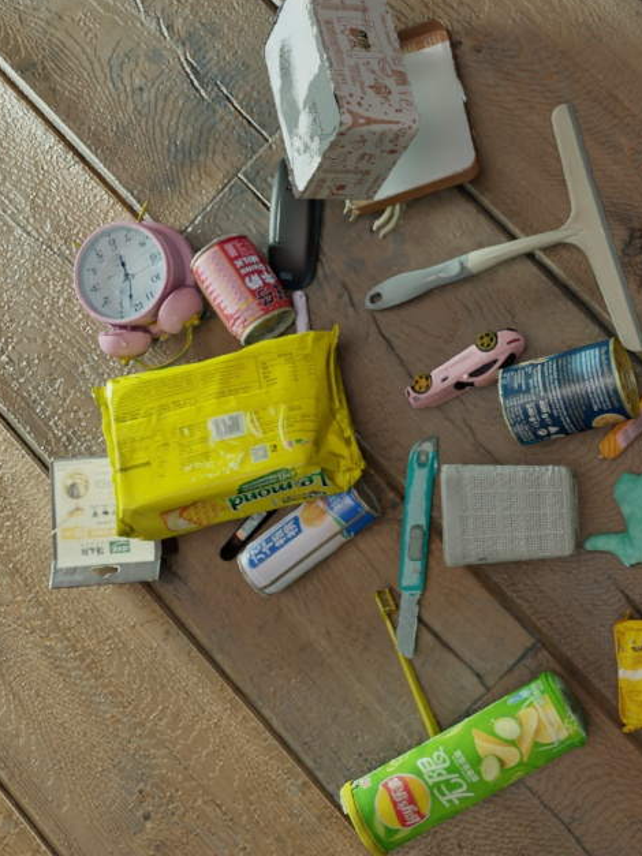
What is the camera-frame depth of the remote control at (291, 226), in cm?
122.1
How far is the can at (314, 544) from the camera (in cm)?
117.5
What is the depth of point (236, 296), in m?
1.17
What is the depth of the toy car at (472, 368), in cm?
115.6
